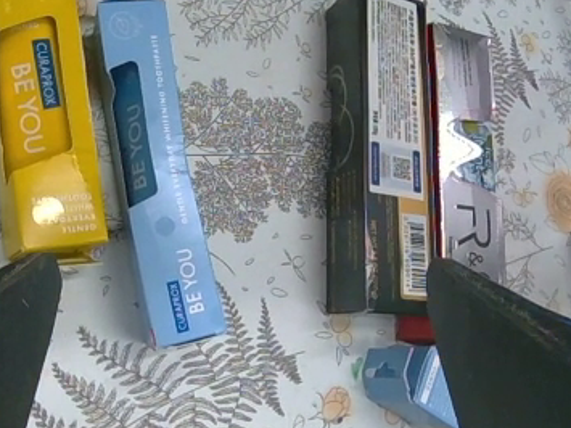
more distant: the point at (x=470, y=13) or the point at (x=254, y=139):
the point at (x=470, y=13)
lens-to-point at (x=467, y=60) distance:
37.9 centimetres
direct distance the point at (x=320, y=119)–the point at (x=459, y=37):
9.7 centimetres
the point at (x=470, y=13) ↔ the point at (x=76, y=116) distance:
30.5 centimetres
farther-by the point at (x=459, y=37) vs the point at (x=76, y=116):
11.3 centimetres
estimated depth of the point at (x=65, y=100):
27.0 centimetres
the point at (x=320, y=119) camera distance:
37.3 centimetres
